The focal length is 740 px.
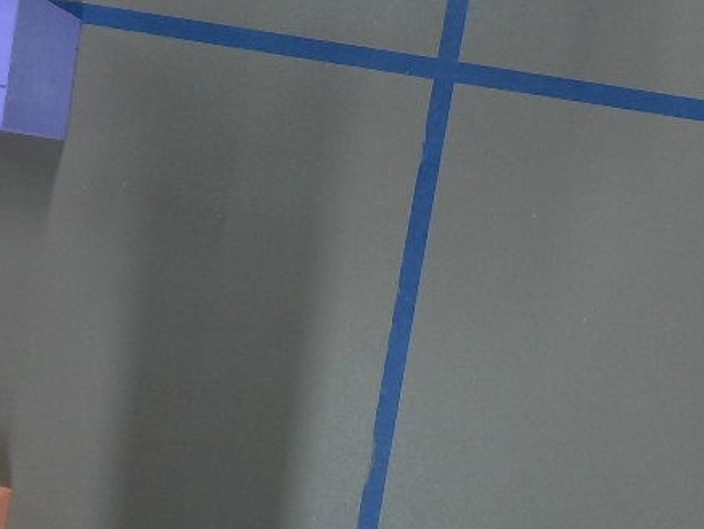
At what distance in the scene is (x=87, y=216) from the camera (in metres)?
0.370

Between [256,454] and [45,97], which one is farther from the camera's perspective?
[256,454]

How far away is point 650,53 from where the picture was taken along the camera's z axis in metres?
0.348

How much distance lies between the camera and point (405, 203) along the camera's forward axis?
360 millimetres

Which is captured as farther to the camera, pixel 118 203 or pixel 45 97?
pixel 118 203

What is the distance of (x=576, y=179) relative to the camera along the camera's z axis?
0.355 meters

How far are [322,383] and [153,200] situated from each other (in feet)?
0.403

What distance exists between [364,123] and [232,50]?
74mm

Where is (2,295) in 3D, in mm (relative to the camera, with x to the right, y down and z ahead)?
(-174, 15, 375)

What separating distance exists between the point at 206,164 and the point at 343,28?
0.095 m

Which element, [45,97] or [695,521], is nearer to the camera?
[45,97]

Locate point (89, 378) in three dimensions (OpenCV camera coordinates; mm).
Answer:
(-131, 56, 376)

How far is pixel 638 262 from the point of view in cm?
35.6

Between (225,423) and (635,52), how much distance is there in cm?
26.9

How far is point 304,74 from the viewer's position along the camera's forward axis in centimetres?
35.8

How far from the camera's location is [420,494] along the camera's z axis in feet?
1.217

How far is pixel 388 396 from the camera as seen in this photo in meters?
0.368

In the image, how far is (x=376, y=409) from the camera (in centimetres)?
36.9

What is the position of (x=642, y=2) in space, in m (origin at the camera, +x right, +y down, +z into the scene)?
(0.139, -0.126, 0.346)

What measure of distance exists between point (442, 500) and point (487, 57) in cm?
21.7

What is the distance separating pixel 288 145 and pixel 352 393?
0.125 meters
